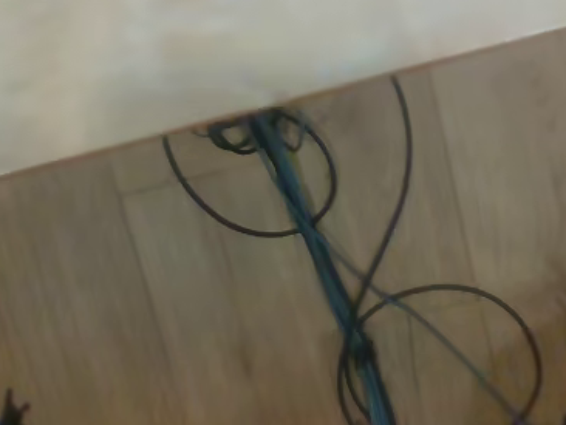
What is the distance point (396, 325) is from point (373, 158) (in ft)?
0.242

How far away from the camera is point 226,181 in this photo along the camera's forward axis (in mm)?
389

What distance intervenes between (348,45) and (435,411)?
172 millimetres

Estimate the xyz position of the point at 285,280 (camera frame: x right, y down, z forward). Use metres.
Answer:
(0.001, 0.029, 0.399)

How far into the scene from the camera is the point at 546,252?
384 mm

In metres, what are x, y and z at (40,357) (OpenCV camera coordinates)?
(-0.107, 0.064, 0.419)

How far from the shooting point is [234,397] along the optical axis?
416mm

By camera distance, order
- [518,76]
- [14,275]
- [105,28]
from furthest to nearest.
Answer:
[14,275] → [518,76] → [105,28]

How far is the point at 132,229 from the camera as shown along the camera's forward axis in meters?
0.398

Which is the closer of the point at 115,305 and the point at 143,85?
the point at 143,85

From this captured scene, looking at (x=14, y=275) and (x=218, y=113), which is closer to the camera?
(x=218, y=113)

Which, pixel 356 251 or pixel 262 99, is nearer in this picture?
pixel 262 99

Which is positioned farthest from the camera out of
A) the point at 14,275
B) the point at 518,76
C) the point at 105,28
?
the point at 14,275

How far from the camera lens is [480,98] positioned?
0.367m

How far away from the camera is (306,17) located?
32.3cm

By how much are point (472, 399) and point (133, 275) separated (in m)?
0.154

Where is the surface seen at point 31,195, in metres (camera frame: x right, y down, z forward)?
(-0.104, -0.007, 0.393)

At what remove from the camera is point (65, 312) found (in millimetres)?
412

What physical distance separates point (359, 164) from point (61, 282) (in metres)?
0.138

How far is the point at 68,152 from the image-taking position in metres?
0.342

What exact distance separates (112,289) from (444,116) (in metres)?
0.159

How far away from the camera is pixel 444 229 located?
1.267 ft

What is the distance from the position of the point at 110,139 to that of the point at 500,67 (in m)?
0.150
